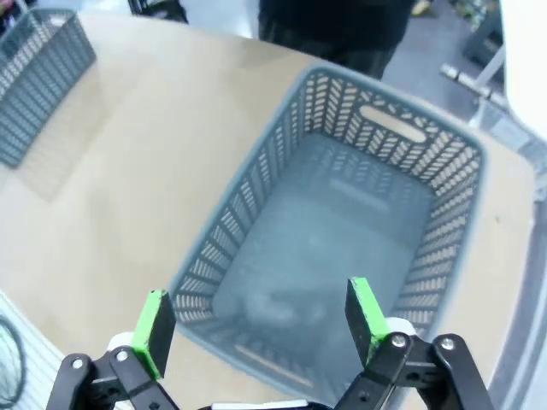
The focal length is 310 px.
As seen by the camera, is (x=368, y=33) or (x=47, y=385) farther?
(x=368, y=33)

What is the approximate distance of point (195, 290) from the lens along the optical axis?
294 millimetres

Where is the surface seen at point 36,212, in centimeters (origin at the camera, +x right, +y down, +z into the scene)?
(-38.9, -0.2, 40.6)

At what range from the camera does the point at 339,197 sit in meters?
0.392

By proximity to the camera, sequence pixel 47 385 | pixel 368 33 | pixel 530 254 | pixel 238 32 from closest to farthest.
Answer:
pixel 47 385 < pixel 368 33 < pixel 530 254 < pixel 238 32

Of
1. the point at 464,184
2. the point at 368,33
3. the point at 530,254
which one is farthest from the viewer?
the point at 530,254

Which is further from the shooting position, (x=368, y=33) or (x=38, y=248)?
(x=368, y=33)

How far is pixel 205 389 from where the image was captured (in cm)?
33.2

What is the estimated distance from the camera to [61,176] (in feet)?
1.386

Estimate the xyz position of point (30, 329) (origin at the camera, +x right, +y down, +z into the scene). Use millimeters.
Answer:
(-379, 181, 354)

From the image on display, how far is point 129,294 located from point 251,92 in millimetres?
339

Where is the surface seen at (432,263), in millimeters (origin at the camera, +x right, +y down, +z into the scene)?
(171, 54, 302)

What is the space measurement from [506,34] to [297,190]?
2.356 ft

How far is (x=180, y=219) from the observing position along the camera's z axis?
15.60 inches

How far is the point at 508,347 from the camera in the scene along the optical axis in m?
1.079

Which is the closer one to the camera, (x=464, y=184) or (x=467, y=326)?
(x=464, y=184)

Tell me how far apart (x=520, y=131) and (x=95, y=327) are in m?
1.961

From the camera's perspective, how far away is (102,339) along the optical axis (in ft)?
1.150

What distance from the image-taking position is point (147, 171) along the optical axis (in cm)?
41.8

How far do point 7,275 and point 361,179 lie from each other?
58.4 cm

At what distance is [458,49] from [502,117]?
66.9cm

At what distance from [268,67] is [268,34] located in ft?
0.821

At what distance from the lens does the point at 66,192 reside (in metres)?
0.414
